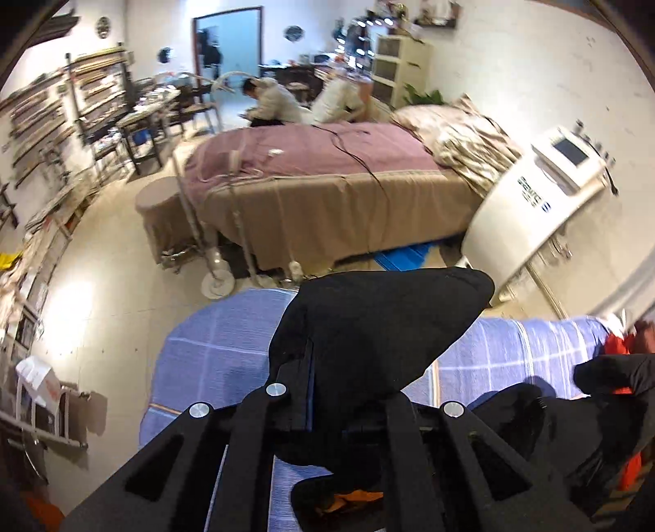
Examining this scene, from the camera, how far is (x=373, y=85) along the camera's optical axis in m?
1.979

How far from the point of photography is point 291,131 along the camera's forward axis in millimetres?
1127

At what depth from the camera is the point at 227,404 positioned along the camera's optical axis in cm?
39.2

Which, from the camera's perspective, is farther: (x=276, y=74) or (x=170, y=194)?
(x=276, y=74)

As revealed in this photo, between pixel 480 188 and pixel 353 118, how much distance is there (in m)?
1.480

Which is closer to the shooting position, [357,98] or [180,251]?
[180,251]

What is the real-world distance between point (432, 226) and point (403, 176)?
0.395 m

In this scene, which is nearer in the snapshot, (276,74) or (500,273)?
(500,273)

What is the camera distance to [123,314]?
3.767ft

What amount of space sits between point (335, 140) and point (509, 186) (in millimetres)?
832

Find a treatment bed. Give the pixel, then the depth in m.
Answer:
(328, 204), 0.992 m

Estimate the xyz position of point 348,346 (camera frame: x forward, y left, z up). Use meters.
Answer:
(0.097, -0.008, -0.028)

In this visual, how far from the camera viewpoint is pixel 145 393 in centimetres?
90.0

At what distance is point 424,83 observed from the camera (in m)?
1.572

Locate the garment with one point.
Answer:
[381,323]

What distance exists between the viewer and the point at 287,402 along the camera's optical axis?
0.254ft

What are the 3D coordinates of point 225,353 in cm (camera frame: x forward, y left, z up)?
(44.7, 20.0, -15.4)

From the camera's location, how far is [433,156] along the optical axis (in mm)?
1054

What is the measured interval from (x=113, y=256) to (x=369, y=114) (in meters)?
2.589
